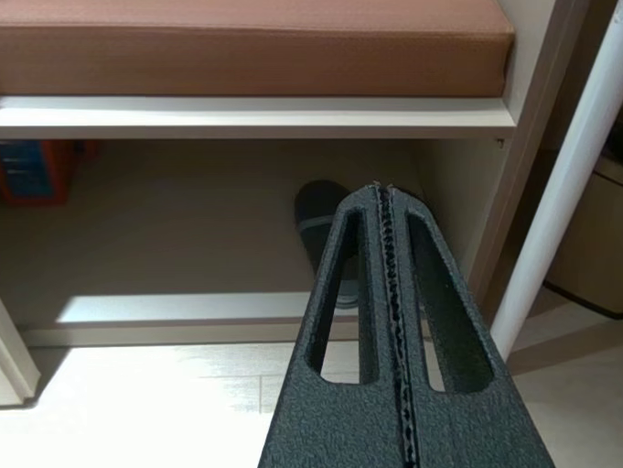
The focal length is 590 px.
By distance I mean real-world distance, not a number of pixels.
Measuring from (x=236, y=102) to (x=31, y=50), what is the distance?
22.6 centimetres

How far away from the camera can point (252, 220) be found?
3.464ft

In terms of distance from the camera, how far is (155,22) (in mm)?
636

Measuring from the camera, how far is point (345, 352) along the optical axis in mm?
955

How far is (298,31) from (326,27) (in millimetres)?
31

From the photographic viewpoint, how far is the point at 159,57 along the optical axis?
65.7 cm

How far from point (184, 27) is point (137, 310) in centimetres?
46.4

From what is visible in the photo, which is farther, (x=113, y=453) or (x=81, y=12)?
(x=113, y=453)

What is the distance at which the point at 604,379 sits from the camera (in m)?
0.920

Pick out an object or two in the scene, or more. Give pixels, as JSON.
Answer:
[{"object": "slippers", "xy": [322, 223]}]

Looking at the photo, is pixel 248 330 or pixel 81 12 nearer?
pixel 81 12

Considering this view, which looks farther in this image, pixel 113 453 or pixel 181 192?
pixel 181 192

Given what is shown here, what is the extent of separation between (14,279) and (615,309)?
99.3 centimetres

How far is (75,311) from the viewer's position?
3.002 feet

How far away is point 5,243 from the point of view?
1.001 m

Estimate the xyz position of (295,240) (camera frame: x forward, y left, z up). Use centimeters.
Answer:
(102.5, 2.9, -1.2)

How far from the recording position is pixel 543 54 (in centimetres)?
61.4

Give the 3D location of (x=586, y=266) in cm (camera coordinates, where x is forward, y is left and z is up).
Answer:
(96.9, -45.7, -5.4)
